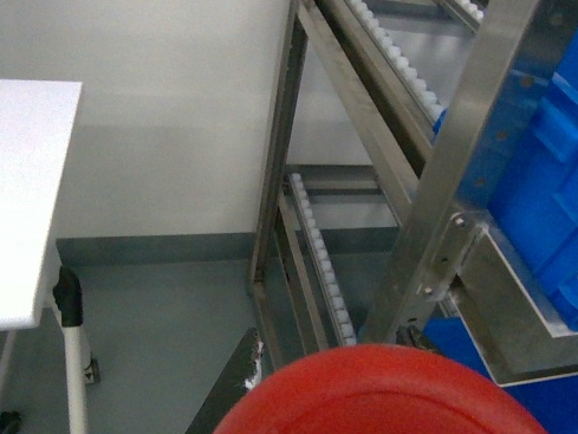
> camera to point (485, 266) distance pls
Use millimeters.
492
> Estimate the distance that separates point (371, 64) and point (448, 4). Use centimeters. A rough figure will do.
48
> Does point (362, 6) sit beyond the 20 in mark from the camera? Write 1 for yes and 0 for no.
1
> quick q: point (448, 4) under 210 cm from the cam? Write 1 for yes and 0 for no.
1
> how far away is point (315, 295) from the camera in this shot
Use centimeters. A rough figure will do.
112
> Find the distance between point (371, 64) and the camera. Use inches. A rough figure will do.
29
